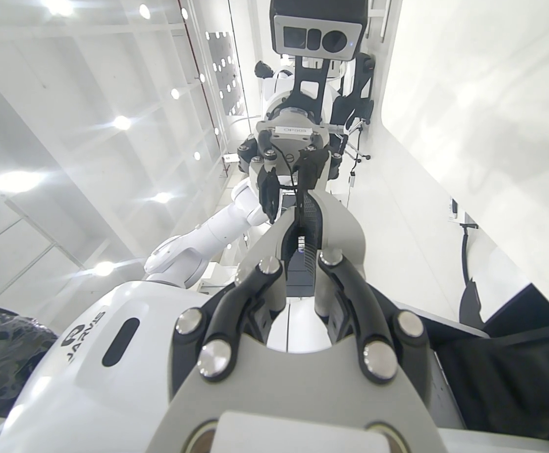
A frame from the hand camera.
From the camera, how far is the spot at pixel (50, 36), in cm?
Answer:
approx. 360.7 centimetres
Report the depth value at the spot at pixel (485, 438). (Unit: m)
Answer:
approx. 0.363 metres
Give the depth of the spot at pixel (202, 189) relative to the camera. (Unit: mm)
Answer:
approx. 7105 millimetres
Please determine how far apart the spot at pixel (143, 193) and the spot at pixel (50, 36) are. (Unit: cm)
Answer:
approx. 293.7 centimetres
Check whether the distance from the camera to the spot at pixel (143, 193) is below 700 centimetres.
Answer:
yes
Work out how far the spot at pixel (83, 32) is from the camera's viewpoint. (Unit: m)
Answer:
approx. 3.944 metres
